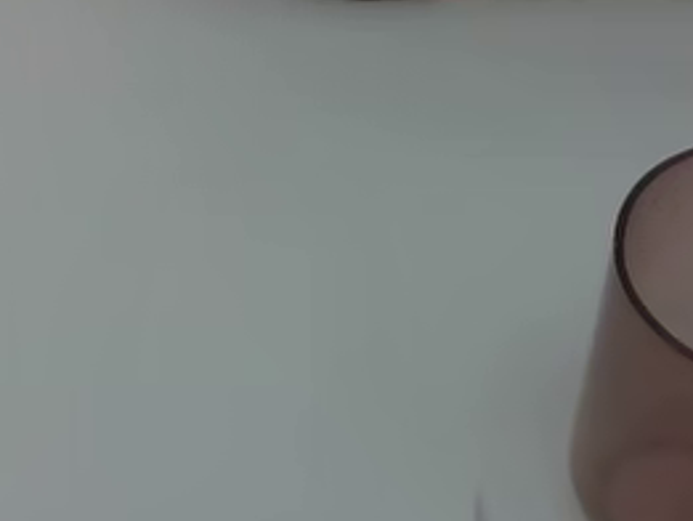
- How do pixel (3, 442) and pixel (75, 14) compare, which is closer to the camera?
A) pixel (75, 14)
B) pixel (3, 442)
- B
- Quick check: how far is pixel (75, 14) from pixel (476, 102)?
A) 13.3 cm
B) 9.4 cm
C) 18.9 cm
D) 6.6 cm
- A
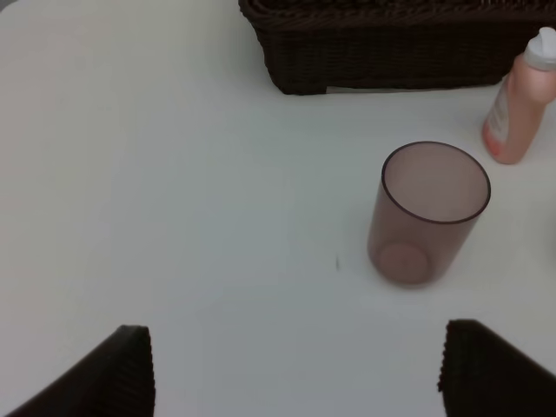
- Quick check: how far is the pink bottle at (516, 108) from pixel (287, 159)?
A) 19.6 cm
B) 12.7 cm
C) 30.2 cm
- A
